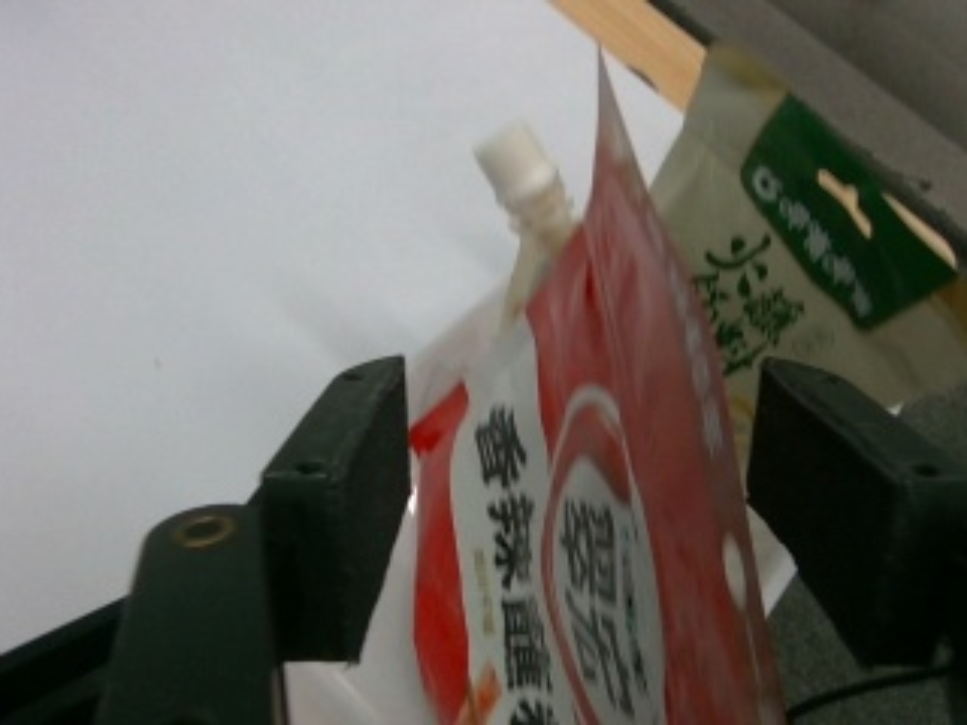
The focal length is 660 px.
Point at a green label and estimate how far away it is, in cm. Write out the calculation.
Position in the image: (880, 273)
Endpoints: (761, 134), (909, 306)
Span in pixels = sqrt((909 - 761)^2 + (306 - 134)^2) = 227 px
Actual span ≈ 7.1 cm
Distance = focal length * actual span / span in pixels = 660 * 7.1 / 227 = 20.6 cm
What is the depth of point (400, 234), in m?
0.342
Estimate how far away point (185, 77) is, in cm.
35.5
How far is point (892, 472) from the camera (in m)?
0.071
